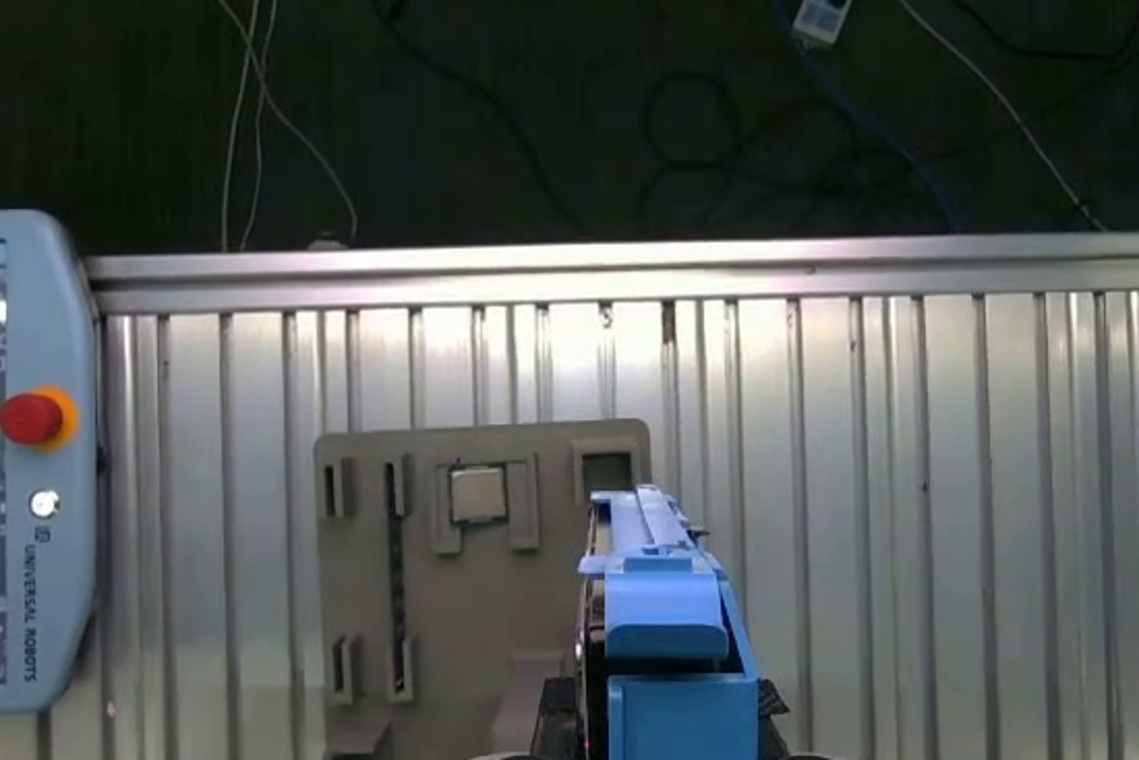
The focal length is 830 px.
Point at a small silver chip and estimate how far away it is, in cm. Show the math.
Location: (481, 491)
Opposite edges: (450, 495), (506, 495)
Apparent span = 506 - 450 = 56 px
True span ≈ 3.4 cm
Depth = focal length * true span / apparent span = 830 * 3.4 / 56 = 50.4 cm
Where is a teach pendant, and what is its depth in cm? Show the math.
Location: (7, 454)
Opposite edges: (20, 212), (20, 711)
Apparent span = 711 - 212 = 499 px
True span ≈ 29.4 cm
Depth = focal length * true span / apparent span = 830 * 29.4 / 499 = 48.9 cm
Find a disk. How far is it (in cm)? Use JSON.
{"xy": [665, 721], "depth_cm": 11.4}
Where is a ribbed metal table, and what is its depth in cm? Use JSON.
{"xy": [980, 516], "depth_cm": 52.5}
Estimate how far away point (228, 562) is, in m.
0.52
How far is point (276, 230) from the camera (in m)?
1.36
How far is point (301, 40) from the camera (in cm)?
135.8
